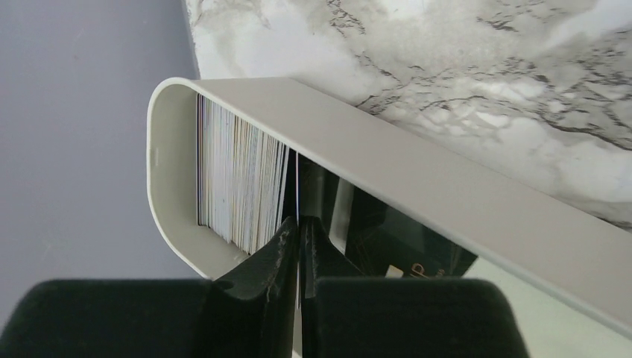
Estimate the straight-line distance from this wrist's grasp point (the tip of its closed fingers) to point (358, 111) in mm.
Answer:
73

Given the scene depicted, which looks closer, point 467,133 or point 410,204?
point 410,204

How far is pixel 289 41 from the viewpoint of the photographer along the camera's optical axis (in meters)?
0.20

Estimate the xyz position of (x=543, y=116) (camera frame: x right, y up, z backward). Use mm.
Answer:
(97, 29, -138)

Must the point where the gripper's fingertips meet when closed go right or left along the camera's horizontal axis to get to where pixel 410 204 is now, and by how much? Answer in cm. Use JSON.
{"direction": "right", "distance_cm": 3.6}

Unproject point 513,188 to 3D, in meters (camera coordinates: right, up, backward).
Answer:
(0.086, -0.002, -0.141)

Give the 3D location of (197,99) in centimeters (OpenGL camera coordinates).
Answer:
(-6.7, 4.5, -17.6)

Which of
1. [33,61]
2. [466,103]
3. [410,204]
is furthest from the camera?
[33,61]

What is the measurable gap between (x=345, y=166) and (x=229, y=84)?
0.09m

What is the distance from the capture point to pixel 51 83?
8.50 inches

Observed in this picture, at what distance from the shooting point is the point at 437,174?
130 mm

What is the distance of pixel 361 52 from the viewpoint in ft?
0.57

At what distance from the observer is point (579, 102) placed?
130 millimetres

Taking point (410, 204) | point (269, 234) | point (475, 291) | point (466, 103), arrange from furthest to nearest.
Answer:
point (269, 234) → point (466, 103) → point (410, 204) → point (475, 291)

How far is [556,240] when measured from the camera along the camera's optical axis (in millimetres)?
107

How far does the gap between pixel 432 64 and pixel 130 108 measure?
0.23m

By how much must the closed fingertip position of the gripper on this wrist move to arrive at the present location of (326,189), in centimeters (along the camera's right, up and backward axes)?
(1.1, 1.5, -3.2)

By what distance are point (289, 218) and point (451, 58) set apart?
4.18 inches

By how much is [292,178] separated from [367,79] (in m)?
0.07

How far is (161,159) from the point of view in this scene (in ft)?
0.59

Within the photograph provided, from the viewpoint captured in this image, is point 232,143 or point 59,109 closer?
point 232,143

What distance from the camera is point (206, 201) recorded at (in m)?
0.20

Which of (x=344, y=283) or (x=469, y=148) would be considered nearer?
(x=344, y=283)

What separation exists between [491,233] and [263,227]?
0.11 m

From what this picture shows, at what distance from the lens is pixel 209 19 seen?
23.0 cm

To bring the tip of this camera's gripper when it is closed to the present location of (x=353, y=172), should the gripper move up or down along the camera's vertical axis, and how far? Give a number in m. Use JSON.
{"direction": "up", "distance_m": 0.022}

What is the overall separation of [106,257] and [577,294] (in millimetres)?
289
